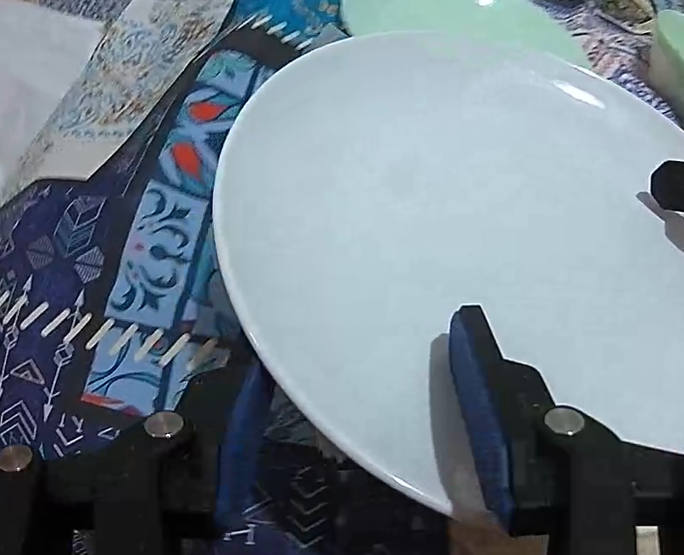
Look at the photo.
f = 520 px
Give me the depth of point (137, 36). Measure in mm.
364
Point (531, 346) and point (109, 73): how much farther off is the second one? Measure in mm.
195
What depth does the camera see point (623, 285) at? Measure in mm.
153
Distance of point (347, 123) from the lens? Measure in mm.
151
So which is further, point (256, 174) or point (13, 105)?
point (13, 105)
